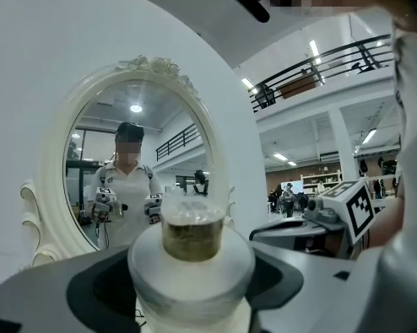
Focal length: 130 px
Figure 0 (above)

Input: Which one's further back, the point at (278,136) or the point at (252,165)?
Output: point at (278,136)
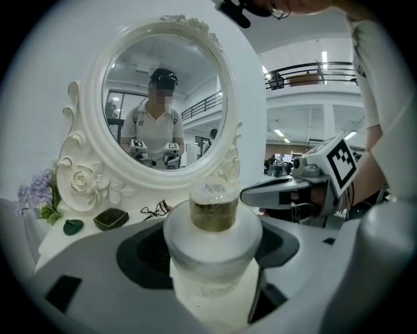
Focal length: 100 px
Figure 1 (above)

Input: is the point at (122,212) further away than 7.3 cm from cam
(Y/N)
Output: Y
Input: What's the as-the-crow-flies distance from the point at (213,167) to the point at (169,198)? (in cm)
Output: 18.9
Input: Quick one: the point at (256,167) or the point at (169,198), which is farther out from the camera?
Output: point at (256,167)
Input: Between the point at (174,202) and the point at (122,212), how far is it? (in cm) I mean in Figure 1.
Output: 14.9
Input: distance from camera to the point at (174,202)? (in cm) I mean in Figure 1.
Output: 28.9
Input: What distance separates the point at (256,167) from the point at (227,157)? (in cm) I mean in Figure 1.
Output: 41.0
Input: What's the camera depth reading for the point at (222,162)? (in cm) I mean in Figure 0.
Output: 49.9
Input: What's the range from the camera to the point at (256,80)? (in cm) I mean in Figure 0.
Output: 415.8
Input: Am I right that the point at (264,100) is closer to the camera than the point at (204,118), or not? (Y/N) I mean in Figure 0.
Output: N
